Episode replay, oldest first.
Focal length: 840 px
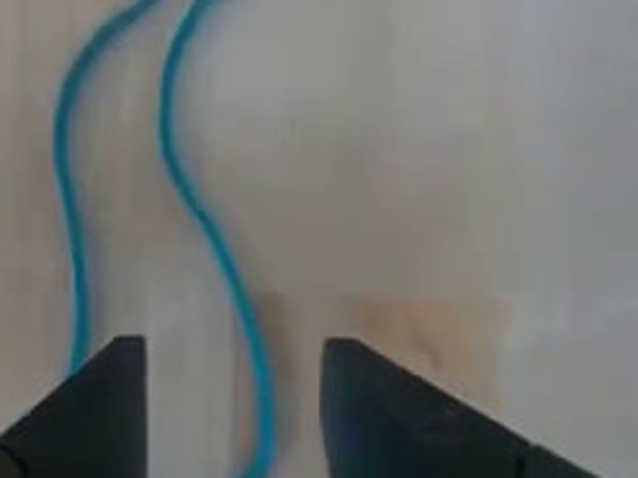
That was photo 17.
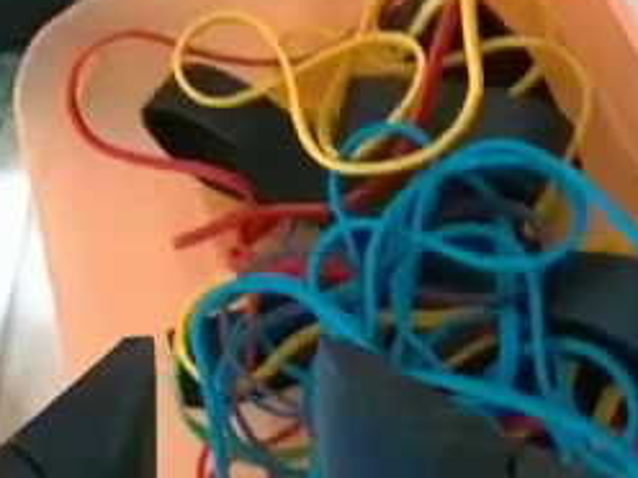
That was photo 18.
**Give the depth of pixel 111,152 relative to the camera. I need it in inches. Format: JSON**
{"value_in": 8.3}

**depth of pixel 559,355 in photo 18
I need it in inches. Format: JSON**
{"value_in": 6.7}

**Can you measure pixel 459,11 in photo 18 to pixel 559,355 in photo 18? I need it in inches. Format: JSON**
{"value_in": 3.0}

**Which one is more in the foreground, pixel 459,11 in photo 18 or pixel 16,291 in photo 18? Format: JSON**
{"value": "pixel 459,11 in photo 18"}

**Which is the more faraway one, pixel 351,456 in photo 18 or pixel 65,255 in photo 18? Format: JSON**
{"value": "pixel 65,255 in photo 18"}

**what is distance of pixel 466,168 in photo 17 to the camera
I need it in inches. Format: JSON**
{"value_in": 5.6}

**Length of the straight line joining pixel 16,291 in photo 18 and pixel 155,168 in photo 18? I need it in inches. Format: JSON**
{"value_in": 3.8}

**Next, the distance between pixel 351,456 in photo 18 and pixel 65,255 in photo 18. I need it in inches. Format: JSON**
{"value_in": 5.0}

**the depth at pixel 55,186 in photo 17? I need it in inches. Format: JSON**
{"value_in": 5.1}

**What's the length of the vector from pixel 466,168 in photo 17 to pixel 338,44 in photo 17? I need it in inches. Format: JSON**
{"value_in": 1.1}

